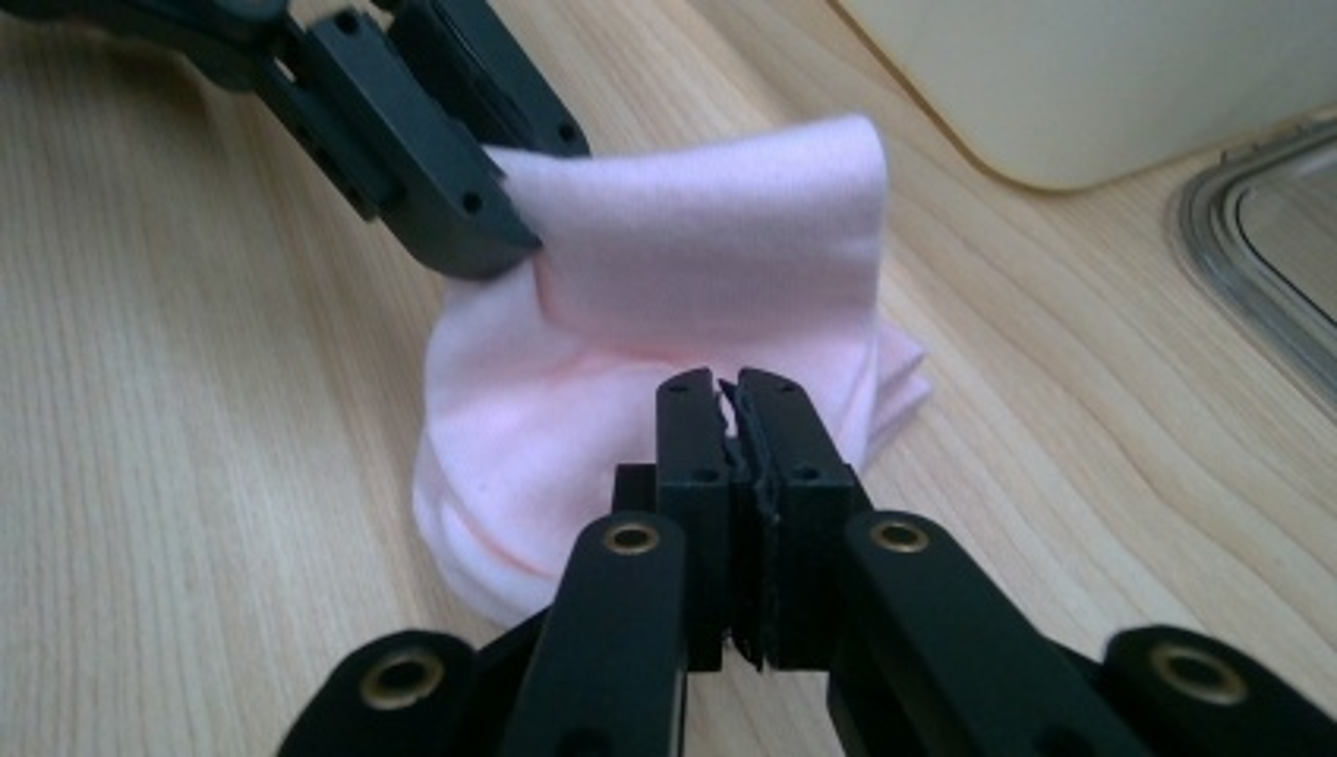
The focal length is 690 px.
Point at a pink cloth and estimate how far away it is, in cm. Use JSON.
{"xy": [704, 266], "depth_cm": 9.4}
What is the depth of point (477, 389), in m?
0.099
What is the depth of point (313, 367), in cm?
14.1
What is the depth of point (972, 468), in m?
0.143
